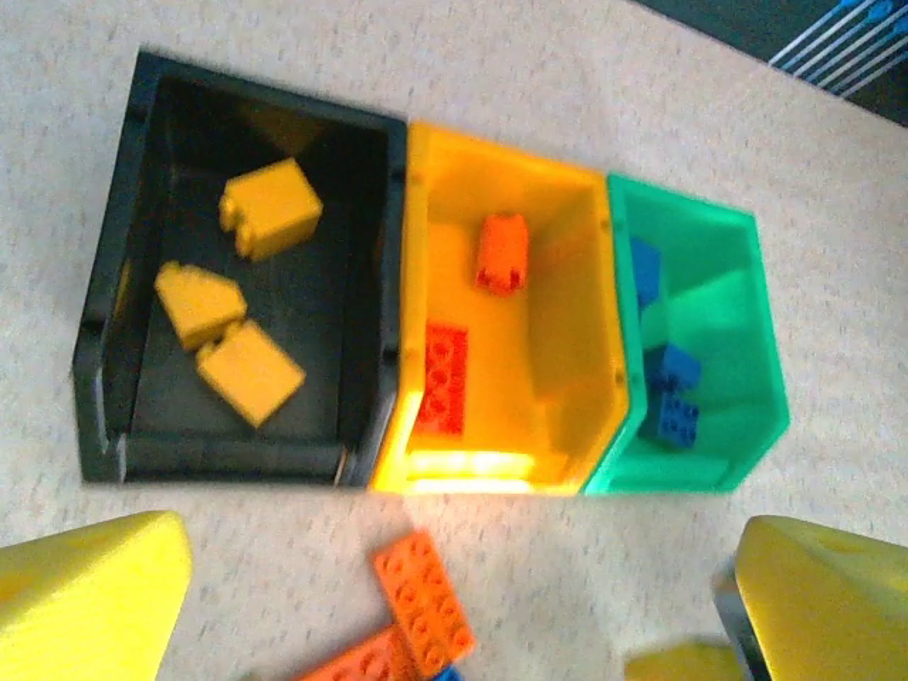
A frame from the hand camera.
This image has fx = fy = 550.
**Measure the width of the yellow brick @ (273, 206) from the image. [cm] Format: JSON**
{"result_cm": 5.2}

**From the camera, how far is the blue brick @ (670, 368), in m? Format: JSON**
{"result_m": 0.359}

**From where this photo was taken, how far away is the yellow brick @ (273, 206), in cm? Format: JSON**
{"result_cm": 28.1}

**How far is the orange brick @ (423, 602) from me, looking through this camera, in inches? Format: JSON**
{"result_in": 10.8}

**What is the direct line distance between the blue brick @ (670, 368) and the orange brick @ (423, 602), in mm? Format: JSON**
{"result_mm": 210}

